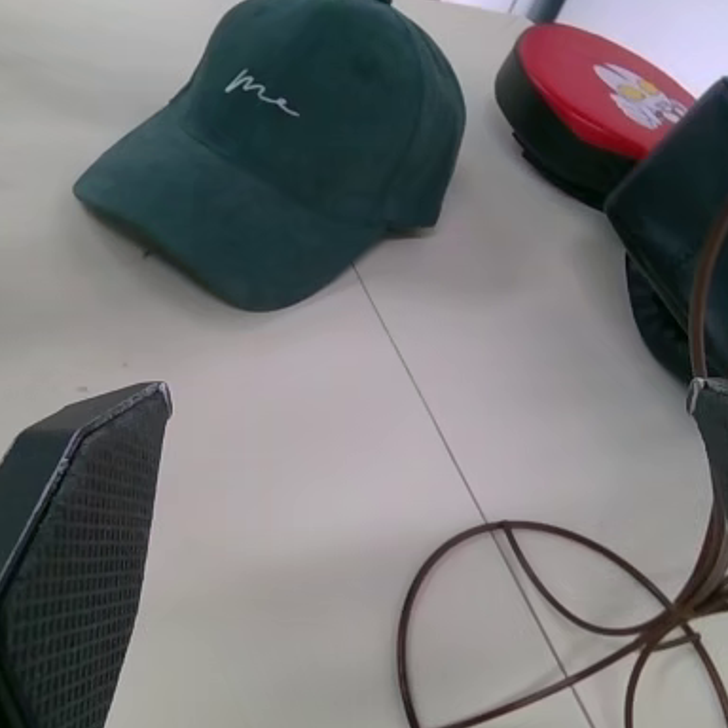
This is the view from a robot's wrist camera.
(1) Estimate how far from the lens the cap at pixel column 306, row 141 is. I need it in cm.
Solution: about 42.4 centimeters
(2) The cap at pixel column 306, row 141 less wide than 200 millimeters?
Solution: yes
